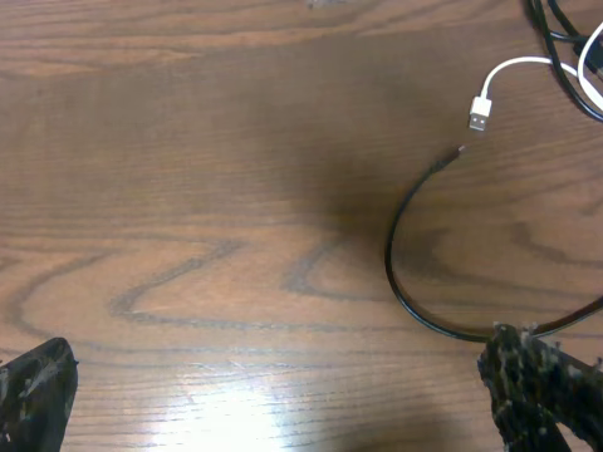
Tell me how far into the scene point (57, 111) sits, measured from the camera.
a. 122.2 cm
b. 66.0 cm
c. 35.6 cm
c.
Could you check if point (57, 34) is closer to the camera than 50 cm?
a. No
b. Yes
b.
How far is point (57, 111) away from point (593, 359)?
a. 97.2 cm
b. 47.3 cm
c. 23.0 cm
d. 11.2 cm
b.
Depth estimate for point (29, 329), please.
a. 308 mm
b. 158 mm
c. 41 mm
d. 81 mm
a.
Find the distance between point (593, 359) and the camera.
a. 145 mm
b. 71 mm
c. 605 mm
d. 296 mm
d.
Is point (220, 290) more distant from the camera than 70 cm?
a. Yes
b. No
b.
